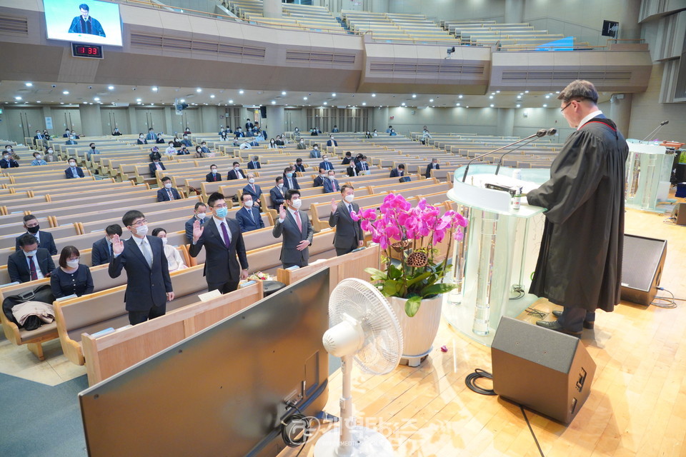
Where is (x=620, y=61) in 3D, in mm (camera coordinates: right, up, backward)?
(11851, 7123, -18828)

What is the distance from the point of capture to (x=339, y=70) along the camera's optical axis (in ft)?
64.4

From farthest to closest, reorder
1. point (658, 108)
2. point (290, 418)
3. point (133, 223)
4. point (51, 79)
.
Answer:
point (658, 108), point (51, 79), point (133, 223), point (290, 418)

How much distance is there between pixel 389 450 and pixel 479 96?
83.6ft

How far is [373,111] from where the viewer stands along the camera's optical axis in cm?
3266

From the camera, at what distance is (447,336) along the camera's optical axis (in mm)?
3408

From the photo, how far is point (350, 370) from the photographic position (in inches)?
68.0

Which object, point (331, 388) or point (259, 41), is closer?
point (331, 388)

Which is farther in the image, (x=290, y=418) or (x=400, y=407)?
(x=400, y=407)

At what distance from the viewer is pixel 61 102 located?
880 inches

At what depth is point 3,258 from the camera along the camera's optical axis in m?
5.58

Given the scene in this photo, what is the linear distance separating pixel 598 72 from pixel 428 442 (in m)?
21.7

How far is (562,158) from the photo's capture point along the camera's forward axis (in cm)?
291

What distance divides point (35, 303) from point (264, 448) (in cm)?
390

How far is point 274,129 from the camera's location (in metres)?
23.8

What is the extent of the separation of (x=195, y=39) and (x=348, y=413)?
17189mm

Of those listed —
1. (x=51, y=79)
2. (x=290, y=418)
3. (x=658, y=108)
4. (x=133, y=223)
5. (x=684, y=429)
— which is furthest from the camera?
(x=658, y=108)

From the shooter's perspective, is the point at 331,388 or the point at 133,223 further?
the point at 133,223

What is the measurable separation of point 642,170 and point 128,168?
42.0 ft

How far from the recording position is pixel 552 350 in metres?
2.31

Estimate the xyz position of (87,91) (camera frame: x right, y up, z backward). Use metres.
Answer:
(-10.41, 5.60, -17.97)

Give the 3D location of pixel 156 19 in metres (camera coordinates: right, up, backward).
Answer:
(-6.44, 7.21, -15.21)

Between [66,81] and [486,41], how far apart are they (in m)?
18.3
